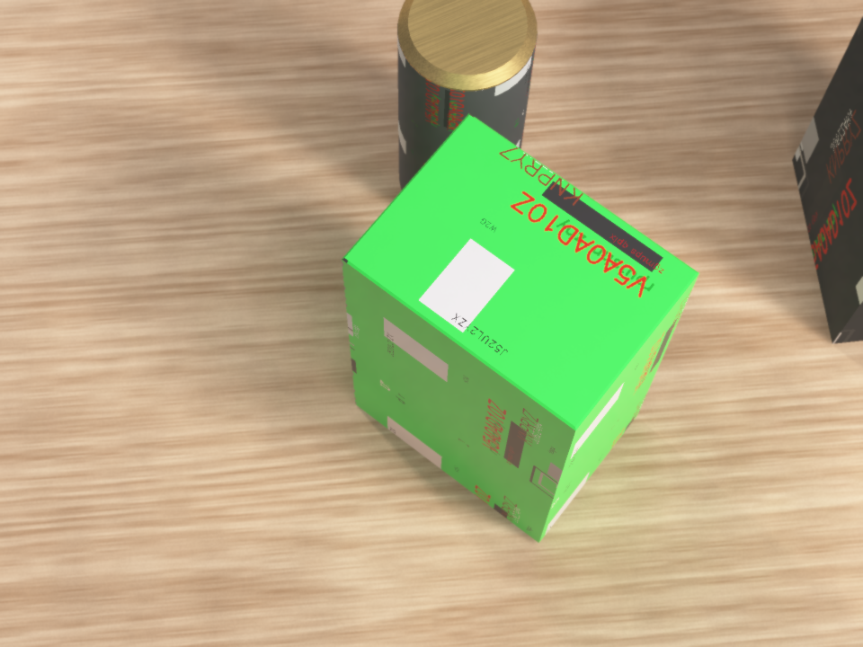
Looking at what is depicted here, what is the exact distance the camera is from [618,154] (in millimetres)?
742

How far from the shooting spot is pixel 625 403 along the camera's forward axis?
0.616 metres

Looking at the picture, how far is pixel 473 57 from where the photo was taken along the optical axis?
606 millimetres

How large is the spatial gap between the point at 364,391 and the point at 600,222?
156 millimetres

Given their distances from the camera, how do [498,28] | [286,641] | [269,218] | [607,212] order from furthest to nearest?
[269,218] > [286,641] > [498,28] > [607,212]

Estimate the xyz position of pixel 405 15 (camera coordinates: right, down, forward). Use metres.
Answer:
(-0.010, -0.116, 0.613)

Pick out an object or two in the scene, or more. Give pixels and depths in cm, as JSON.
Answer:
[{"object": "box", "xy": [507, 323], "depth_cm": 54.0}]

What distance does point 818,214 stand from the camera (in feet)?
2.328

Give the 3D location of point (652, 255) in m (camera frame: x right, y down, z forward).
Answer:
(0.075, -0.023, 0.550)

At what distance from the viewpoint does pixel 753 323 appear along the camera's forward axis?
2.340 ft

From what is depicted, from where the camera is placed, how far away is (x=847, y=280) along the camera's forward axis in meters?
0.679

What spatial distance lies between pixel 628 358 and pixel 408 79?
15.4 centimetres

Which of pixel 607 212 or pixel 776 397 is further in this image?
pixel 776 397

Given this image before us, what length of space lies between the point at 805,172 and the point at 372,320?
0.800 feet

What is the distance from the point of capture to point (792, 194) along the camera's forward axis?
736 millimetres

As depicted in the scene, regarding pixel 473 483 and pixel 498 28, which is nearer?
pixel 498 28

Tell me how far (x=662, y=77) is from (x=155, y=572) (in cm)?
32.2

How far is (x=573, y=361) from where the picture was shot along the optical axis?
53.6cm
